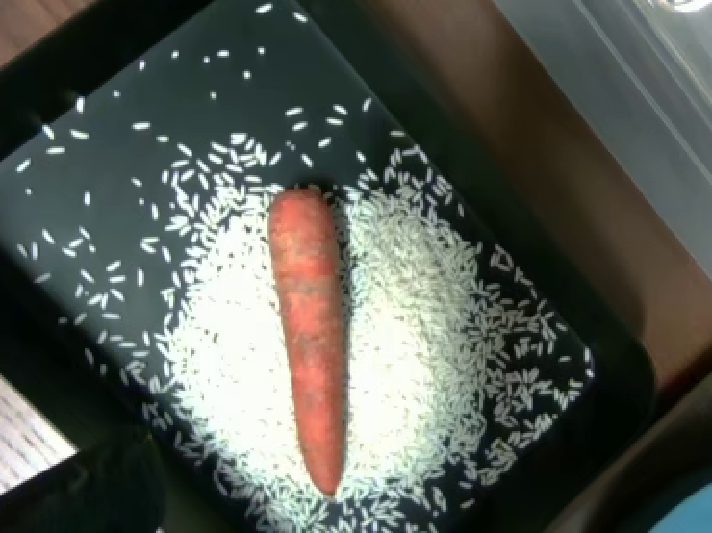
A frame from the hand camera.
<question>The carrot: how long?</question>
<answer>0.127 m.</answer>
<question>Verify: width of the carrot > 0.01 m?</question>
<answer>Yes.</answer>
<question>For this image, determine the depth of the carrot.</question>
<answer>0.253 m.</answer>
